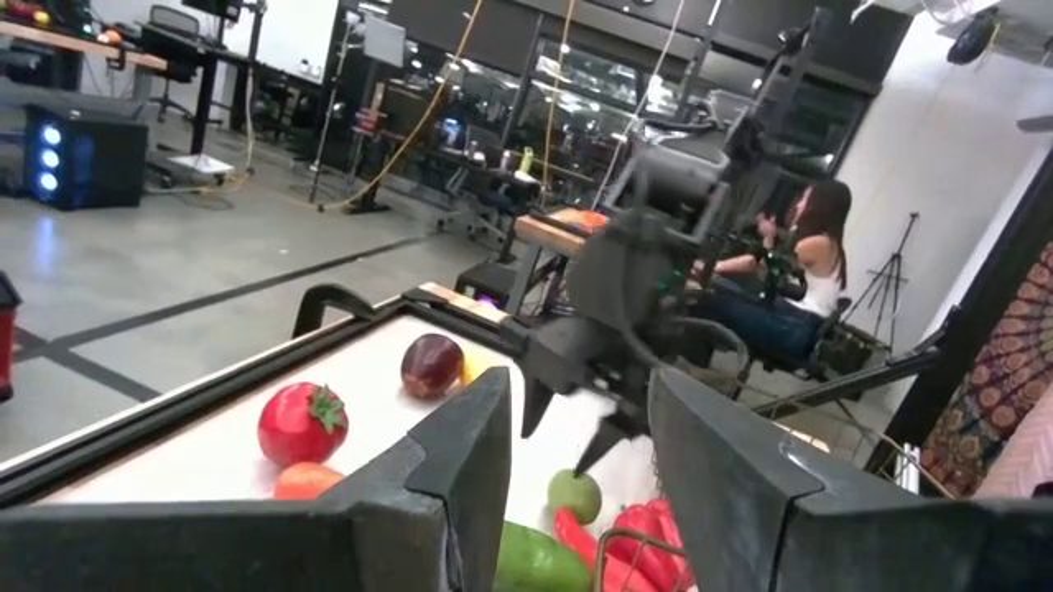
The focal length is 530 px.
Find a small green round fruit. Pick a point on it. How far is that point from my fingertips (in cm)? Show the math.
Where the fingertips would meet: at (581, 394), depth ≈ 11.0 cm
Small green round fruit: at (571, 490), depth ≈ 48.8 cm
Ahead = object depth - fingertip depth = 48.8 - 11.0 = 37.8 cm
Right of the fingertips ≈ 2.6 cm
Down from the fingertips ≈ 15.5 cm
Total distance = √(ahead² + right² + down²) = √(37.8² + 2.6² + 15.5²) = 40.9 cm
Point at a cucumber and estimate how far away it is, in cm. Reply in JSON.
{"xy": [538, 566], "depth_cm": 37.7}
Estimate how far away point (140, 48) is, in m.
2.993
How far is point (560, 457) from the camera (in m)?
0.588
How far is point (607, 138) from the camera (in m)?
4.107
